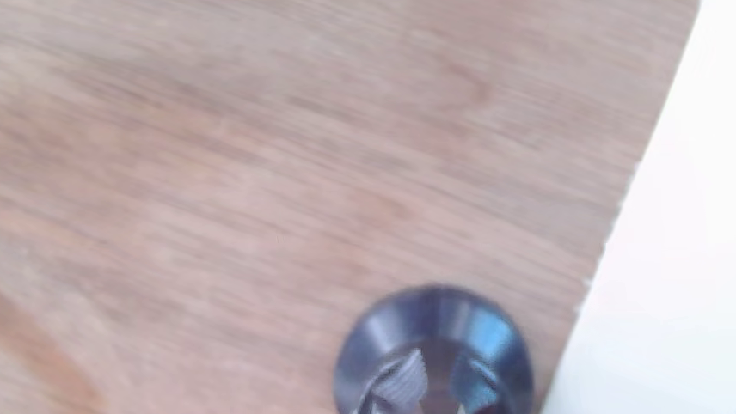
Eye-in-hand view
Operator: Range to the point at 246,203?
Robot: I'd say 11.5 cm.
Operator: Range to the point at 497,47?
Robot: I'd say 11.0 cm.
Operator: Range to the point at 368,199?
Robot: I'd say 11.4 cm.
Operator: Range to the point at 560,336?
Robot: I'd say 11.5 cm.
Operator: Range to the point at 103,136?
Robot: I'd say 11.5 cm.
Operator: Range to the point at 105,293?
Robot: I'd say 11.8 cm.
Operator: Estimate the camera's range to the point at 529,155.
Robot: Approximately 11.2 cm.
